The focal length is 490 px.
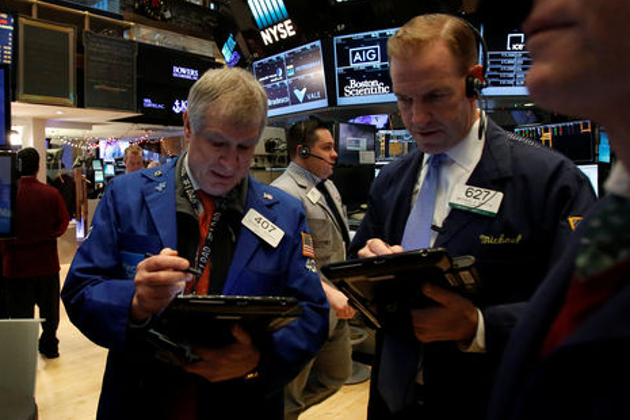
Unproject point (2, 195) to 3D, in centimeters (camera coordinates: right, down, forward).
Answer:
(-162, -7, 233)

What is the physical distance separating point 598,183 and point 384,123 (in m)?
2.39

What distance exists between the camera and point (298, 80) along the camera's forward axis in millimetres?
4720

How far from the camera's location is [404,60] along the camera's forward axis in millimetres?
1471

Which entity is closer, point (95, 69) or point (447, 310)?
point (447, 310)

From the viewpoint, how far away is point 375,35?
4223 millimetres

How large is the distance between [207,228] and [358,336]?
337 centimetres

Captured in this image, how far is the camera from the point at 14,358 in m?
1.80

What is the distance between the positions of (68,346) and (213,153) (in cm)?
388

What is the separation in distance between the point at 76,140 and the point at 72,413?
9.41 metres

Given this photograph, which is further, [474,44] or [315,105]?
[315,105]

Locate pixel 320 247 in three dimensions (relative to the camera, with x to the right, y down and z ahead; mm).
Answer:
(20, 239, 3281)

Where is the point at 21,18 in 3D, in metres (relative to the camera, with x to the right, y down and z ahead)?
(-3.41, -2.24, 5.18)

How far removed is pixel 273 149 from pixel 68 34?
10.2 ft

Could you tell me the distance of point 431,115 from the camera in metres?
1.50

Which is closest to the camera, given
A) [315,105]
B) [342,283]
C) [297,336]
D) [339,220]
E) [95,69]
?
[342,283]

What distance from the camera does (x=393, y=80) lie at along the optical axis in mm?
1530

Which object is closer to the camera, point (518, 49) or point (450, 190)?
point (450, 190)

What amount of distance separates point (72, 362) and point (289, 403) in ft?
7.65

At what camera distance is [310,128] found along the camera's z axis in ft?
11.1

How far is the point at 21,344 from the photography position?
1.79 m

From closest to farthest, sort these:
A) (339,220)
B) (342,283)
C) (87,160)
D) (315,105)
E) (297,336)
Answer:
(342,283) → (297,336) → (339,220) → (315,105) → (87,160)

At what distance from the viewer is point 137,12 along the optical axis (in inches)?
437
